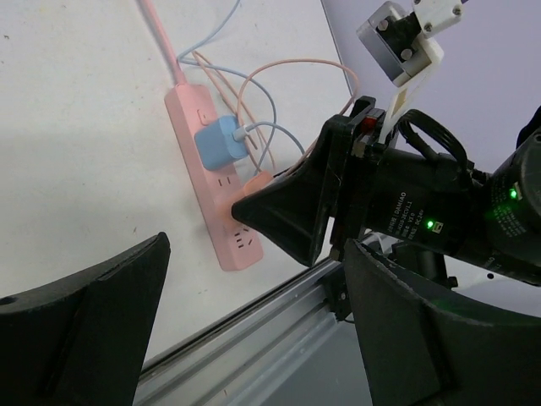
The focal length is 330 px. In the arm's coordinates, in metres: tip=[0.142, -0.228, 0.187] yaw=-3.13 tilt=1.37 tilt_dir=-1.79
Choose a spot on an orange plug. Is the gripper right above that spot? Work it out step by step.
Orange plug: at (258, 179)
Spot straight below the gripper: (95, 281)
Offset right in the picture ≈ 0.070 m
Offset up in the picture ≈ 0.081 m
Picture right, in the arm's axes = (cos(yaw), sin(yaw)) = (cos(-3.13), sin(-3.13)) = (-1.000, -0.012)
Picture up, in the arm's axes = (-sin(yaw), cos(yaw)) = (0.012, -1.000)
Move = offset right · picture right + offset up · picture up = 0.070 · (-1.000, -0.012) + 0.081 · (0.012, -1.000) = (-0.069, -0.082) m
Goal = tip + move = (0.142, -0.228) + (-0.069, -0.082) = (0.073, -0.310) m
Distance to move = √((-0.069)² + (-0.082)²) = 0.107 m
Lined up (within 0.02 m)? 0.107 ≥ 0.02, so no
